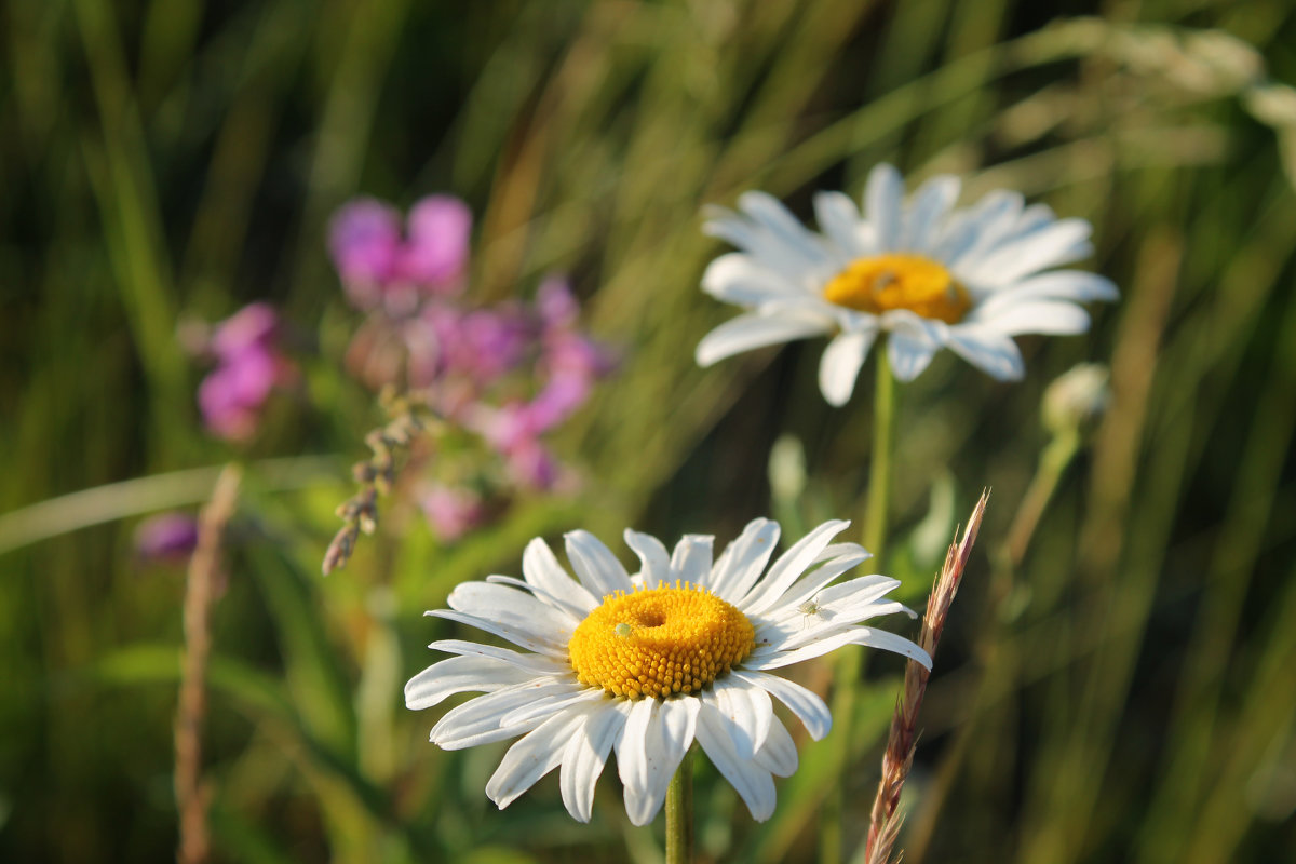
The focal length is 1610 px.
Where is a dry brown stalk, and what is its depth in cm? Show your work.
Pixel: (376, 473)
Edge pixels: (325, 576), (414, 395)
Apparent span = sqrt((414 - 325)^2 + (576 - 395)^2) = 202 px
True span: about 1.9 cm
Depth = focal length * true span / apparent span = 1610 * 1.9 / 202 = 15.1 cm
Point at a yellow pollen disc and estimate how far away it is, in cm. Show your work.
Pixel: (659, 642)
Edge pixels: (568, 653), (753, 630)
Apparent span = sqrt((753 - 568)^2 + (653 - 630)^2) = 186 px
True span: about 1.7 cm
Depth = focal length * true span / apparent span = 1610 * 1.7 / 186 = 14.7 cm
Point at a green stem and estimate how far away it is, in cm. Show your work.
Pixel: (880, 460)
Edge pixels: (875, 569), (886, 346)
Apparent span = sqrt((886 - 875)^2 + (569 - 346)^2) = 223 px
True span: about 2.7 cm
Depth = focal length * true span / apparent span = 1610 * 2.7 / 223 = 19.5 cm
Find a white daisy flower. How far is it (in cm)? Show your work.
Pixel: (650, 660)
Edge pixels: (409, 706), (912, 612)
Apparent span = sqrt((912 - 409)^2 + (706 - 612)^2) = 512 px
True span: about 4.7 cm
Depth = focal length * true span / apparent span = 1610 * 4.7 / 512 = 14.8 cm
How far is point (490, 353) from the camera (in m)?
0.250
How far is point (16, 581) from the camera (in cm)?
28.8
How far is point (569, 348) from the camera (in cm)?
25.4
